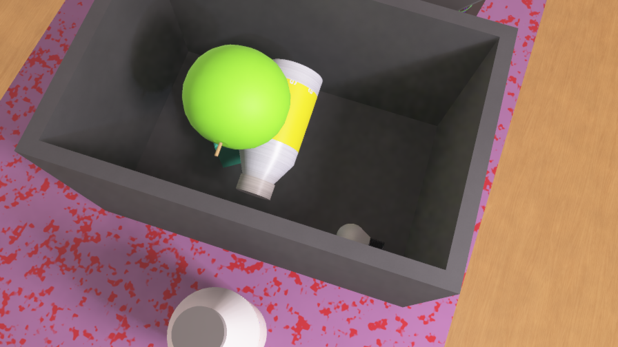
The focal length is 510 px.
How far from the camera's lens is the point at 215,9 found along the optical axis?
17.81 inches

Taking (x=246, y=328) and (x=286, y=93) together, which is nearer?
(x=246, y=328)

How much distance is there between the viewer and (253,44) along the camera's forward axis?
1.602 ft

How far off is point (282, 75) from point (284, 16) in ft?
0.30

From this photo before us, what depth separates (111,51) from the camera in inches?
15.31

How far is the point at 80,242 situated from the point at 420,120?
358 mm

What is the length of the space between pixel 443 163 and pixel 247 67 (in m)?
0.19

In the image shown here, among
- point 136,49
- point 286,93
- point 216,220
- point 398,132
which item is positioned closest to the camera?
point 216,220

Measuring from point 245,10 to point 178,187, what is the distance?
0.623 ft

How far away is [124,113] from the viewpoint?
44.3cm

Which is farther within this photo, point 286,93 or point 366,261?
point 286,93

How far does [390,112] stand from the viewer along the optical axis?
53.0 centimetres

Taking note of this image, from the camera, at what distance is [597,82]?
1605mm

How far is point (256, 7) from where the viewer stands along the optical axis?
1.409ft

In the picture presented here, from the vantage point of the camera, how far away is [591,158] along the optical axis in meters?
1.53

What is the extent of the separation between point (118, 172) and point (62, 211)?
0.20 metres

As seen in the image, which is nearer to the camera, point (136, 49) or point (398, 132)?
point (136, 49)

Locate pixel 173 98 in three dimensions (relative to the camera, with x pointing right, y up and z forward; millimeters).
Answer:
(-141, 78, 528)

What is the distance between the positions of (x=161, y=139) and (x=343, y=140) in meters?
0.18

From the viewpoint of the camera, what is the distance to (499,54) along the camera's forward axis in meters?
0.36

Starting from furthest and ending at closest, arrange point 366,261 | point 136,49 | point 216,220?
point 136,49, point 216,220, point 366,261

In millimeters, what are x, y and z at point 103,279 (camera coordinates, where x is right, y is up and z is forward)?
(-192, -100, 473)

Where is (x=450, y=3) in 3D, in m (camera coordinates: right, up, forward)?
(0.121, 0.146, 0.434)
